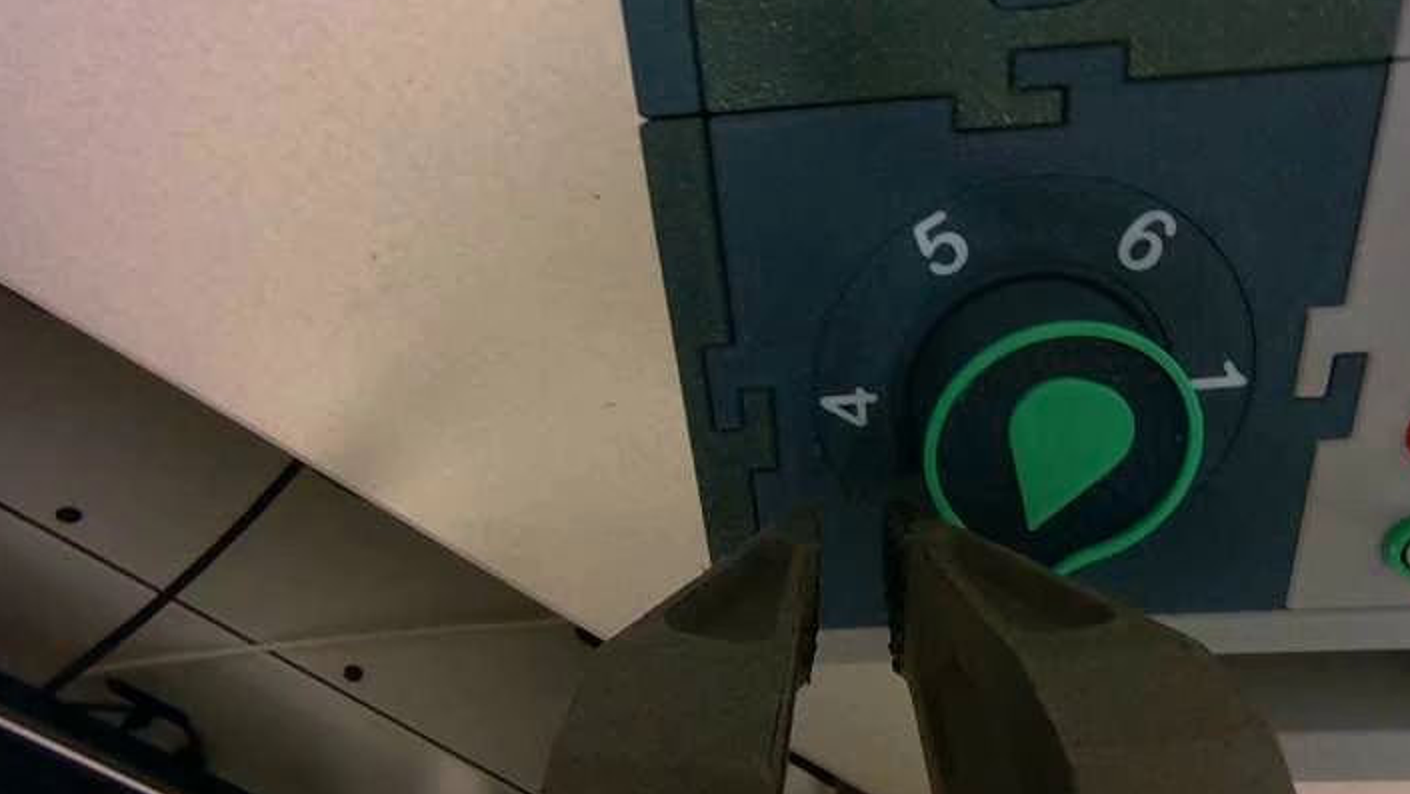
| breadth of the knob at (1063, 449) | 40 millimeters |
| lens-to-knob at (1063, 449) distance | 125 millimeters |
